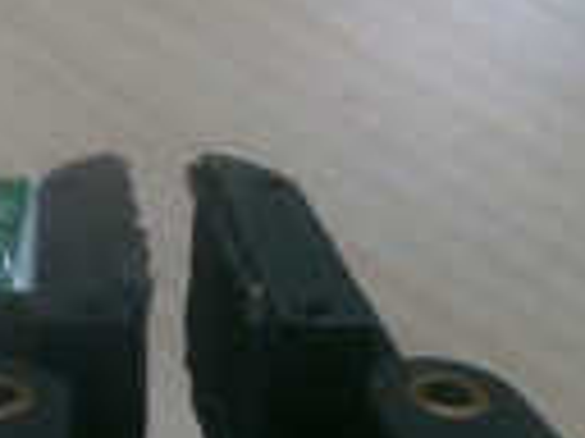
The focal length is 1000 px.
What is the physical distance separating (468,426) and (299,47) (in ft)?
0.421

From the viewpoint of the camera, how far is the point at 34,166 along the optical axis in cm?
16.1

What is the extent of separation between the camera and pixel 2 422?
0.068 meters

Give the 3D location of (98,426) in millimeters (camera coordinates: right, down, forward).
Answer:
(-16, 17, 80)

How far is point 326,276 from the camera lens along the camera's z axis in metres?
0.085

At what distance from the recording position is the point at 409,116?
19.0 centimetres

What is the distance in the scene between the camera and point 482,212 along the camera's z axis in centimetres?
18.3

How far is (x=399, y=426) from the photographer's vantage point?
0.239 ft

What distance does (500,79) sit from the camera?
0.202 metres

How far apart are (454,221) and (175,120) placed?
5.0 cm

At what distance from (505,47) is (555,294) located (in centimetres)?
5.5

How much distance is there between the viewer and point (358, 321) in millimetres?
80

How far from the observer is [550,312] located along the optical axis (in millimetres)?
175

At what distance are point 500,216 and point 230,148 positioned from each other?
0.156ft

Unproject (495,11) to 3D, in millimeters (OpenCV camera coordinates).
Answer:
(40, -42, 213)

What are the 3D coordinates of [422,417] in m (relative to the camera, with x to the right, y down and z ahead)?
(0.009, 0.014, 0.074)
